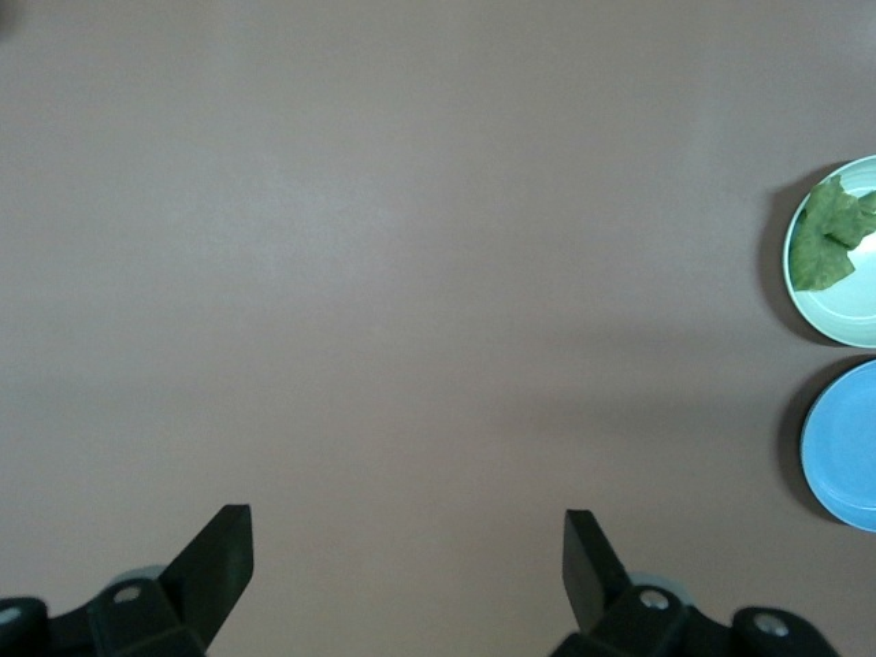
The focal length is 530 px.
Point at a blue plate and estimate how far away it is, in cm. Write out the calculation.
Location: (838, 445)
Edge pixels: (838, 378), (838, 518)
Span in pixels = 518 − 378 = 140 px
Physical span ≈ 15.6 cm
Distance from the camera = focal length × physical span / span in pixels = 530 × 15.6 / 140 = 59.1 cm
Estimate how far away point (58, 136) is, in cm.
58.5
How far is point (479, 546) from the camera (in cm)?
61.8
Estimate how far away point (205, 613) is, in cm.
12.5
